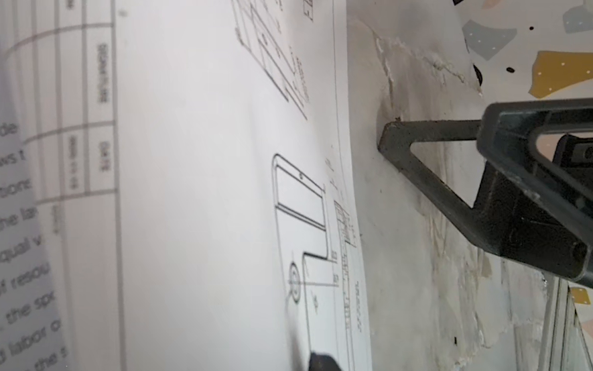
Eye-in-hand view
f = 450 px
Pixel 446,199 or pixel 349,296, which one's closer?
The closer one is pixel 349,296.
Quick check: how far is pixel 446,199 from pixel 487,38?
I get 24.9 cm.
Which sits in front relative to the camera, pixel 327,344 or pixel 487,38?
Pixel 327,344.
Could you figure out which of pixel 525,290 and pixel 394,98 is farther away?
That's pixel 525,290.
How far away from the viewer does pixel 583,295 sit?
The camera is 52.8 cm from pixel 583,295.
